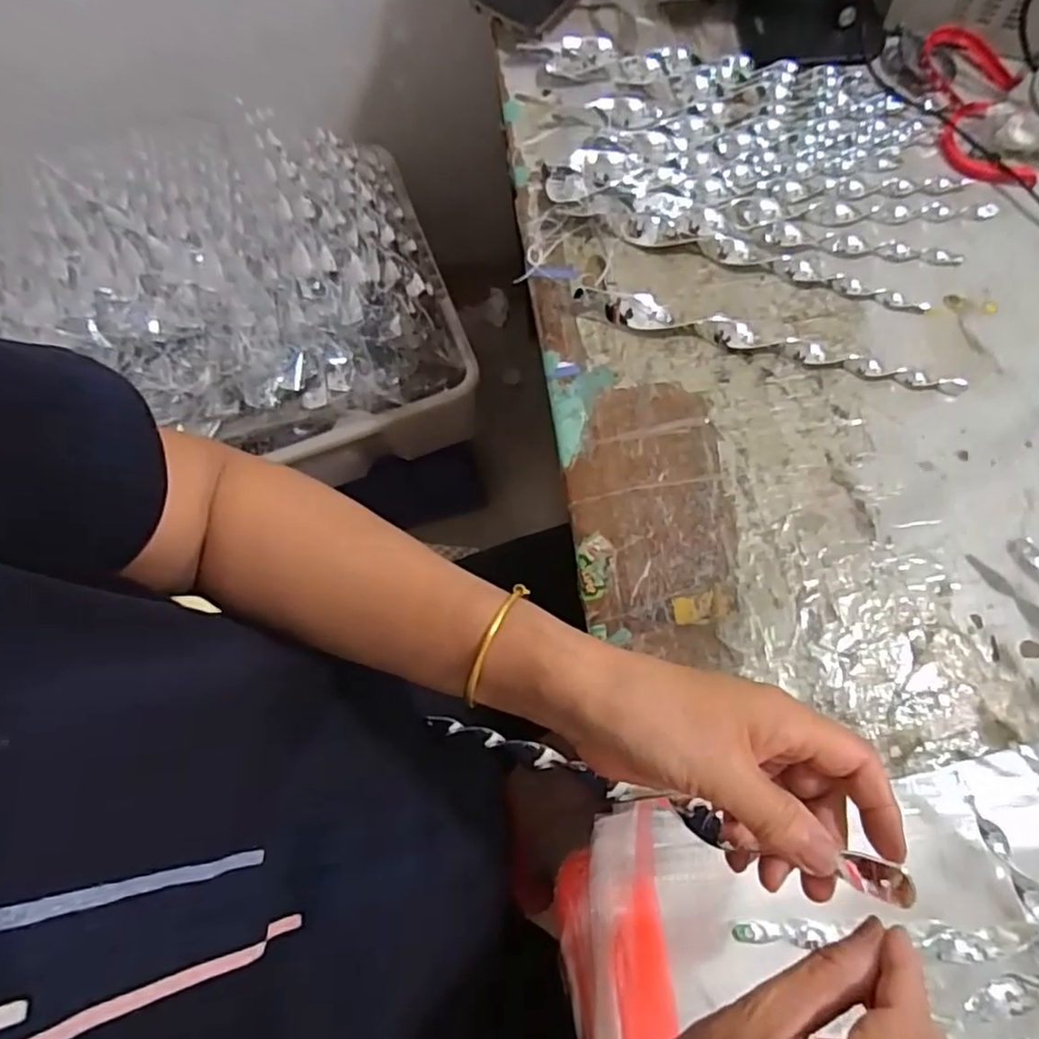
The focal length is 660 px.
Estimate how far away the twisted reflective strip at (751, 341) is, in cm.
48.7
